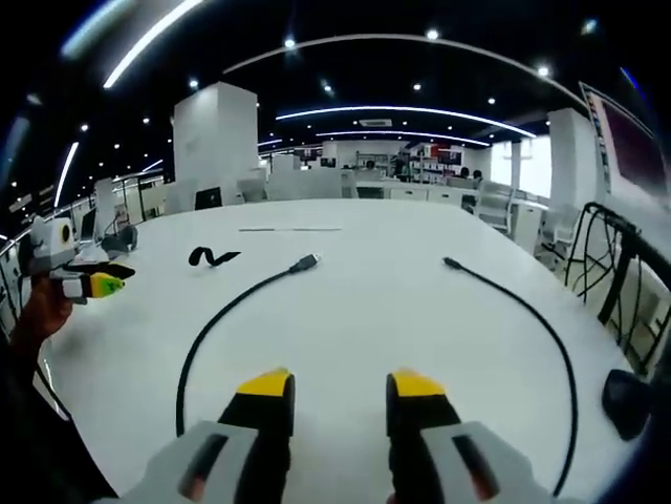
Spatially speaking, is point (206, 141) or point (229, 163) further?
point (229, 163)

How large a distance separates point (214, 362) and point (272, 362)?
5.3 cm

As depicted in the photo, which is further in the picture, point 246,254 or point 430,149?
point 430,149

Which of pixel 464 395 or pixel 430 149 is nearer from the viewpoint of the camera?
pixel 464 395

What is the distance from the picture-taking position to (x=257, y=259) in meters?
0.362

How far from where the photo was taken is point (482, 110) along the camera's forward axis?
3294mm

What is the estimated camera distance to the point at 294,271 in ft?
1.003

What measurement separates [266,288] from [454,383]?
236 mm

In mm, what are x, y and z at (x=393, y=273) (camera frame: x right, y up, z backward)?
(77, -10, -297)

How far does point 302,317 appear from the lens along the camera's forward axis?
216 millimetres

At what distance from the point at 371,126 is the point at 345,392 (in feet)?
21.457

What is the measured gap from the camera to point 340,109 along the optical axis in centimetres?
420.7

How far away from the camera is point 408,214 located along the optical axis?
2.175 feet

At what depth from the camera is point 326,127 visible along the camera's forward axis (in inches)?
211.02

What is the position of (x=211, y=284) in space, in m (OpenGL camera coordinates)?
(-0.188, -0.027, -0.286)

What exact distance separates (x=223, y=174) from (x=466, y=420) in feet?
10.681

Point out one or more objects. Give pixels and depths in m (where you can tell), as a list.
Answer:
- long thin black charging cable (212, 321)
- white desk (419, 315): 0.209 m

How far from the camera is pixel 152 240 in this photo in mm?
582
